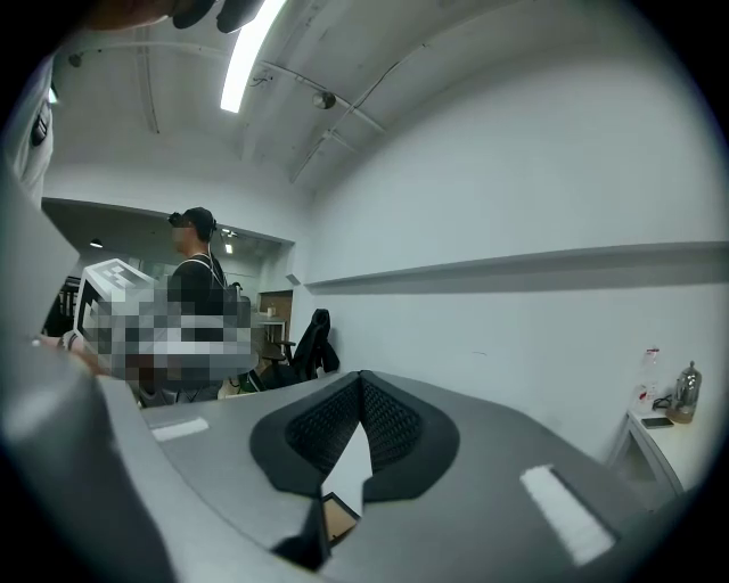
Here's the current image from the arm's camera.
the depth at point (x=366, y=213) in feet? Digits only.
5.1
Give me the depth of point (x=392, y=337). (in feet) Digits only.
4.4
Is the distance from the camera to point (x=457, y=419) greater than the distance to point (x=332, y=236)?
No.
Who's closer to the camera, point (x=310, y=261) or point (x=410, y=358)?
point (x=410, y=358)
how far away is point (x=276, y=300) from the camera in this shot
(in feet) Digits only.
15.3
